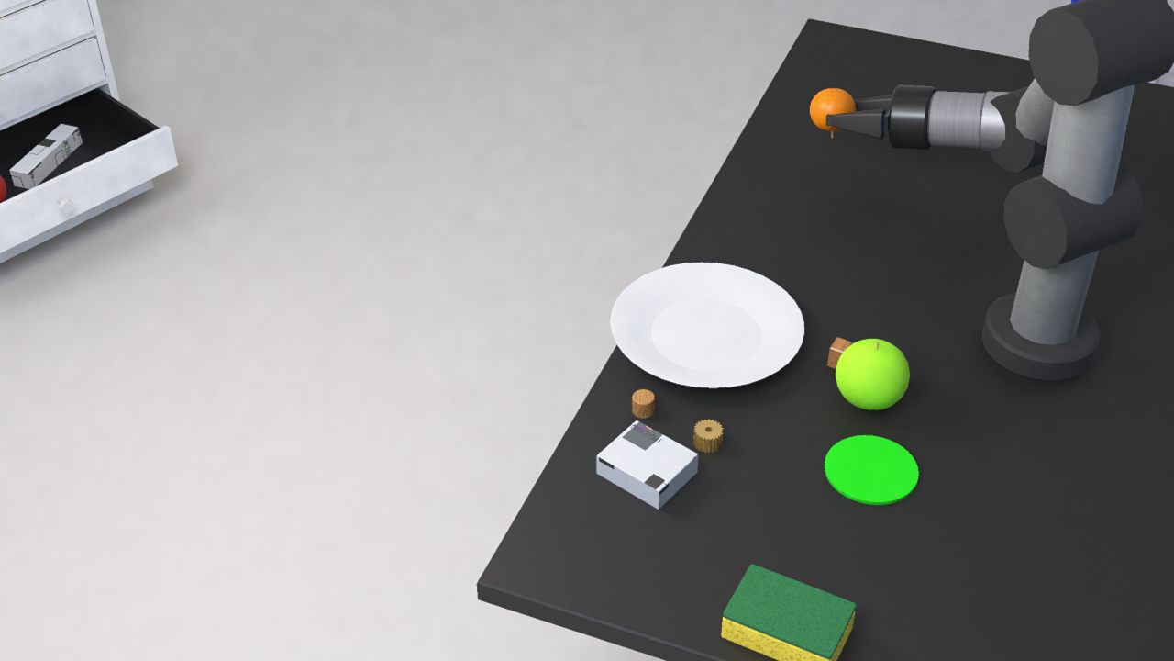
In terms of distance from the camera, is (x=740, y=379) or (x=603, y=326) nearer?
(x=740, y=379)

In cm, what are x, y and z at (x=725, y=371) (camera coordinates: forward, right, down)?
(173.7, 16.3, 4.8)

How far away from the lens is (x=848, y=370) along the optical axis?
1.660m

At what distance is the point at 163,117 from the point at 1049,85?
2259mm

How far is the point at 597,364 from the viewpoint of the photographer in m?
2.661

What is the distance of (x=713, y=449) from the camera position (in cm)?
164.0

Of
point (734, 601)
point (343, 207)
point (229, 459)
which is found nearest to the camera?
point (734, 601)

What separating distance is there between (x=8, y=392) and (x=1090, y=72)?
1928 mm

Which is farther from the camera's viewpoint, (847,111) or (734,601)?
(847,111)

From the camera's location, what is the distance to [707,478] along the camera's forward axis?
5.295 feet

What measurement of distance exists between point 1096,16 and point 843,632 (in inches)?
26.04

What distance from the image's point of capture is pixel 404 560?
2.313 metres

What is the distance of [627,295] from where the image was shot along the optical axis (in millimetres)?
1822

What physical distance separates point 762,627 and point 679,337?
466 millimetres

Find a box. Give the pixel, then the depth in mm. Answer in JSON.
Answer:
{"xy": [647, 464], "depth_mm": 1591}

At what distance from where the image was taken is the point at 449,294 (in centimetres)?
281.3

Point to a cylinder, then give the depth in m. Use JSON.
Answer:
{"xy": [643, 403], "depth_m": 1.671}

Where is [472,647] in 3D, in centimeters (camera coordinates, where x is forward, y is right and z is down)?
(218.6, -16.9, 46.8)

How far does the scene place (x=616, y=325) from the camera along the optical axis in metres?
1.778
